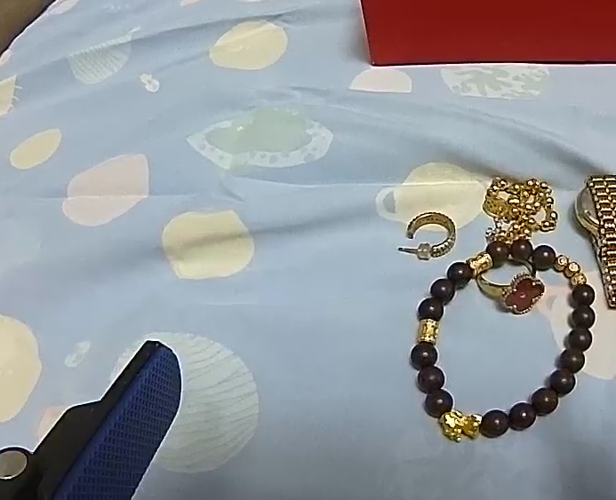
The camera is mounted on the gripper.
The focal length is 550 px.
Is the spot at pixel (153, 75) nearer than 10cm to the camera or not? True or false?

False

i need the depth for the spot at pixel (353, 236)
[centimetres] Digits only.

20.0

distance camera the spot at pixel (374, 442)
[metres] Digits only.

0.154

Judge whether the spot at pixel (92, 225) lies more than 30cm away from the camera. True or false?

False

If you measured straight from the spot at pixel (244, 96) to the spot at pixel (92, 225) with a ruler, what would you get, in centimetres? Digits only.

9.8

